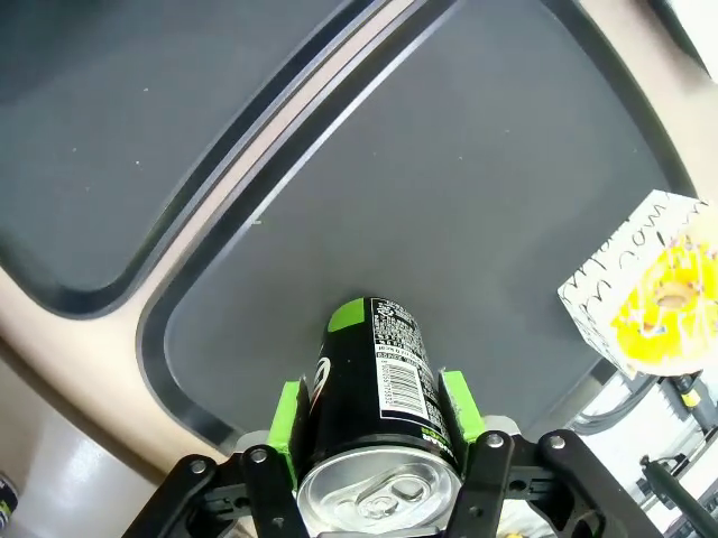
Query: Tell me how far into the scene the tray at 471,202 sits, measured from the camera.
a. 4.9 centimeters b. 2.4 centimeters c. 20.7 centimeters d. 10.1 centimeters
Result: c
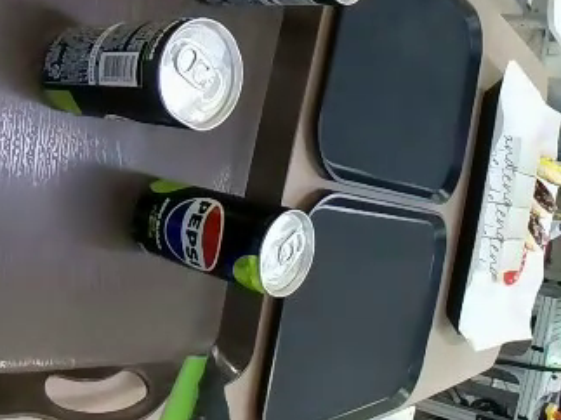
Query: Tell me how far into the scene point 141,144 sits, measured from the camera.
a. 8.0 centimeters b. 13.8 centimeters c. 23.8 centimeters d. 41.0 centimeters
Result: d
